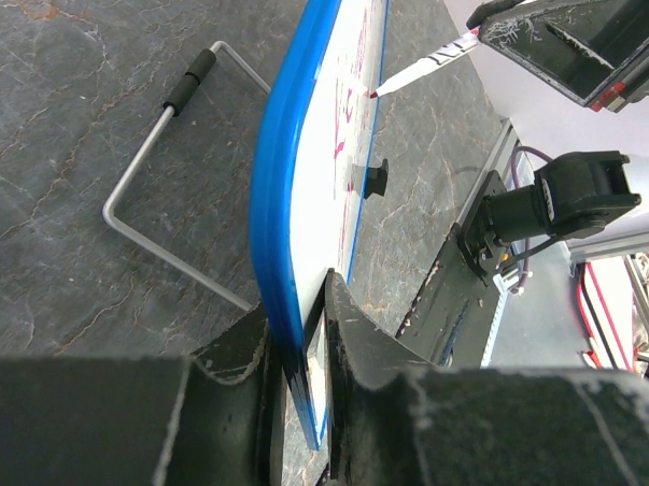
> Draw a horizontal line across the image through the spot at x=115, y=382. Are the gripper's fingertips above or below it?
above
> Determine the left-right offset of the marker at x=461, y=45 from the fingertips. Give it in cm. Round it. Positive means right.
+9
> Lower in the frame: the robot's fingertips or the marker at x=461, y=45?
the robot's fingertips
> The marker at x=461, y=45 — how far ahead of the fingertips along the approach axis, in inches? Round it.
6
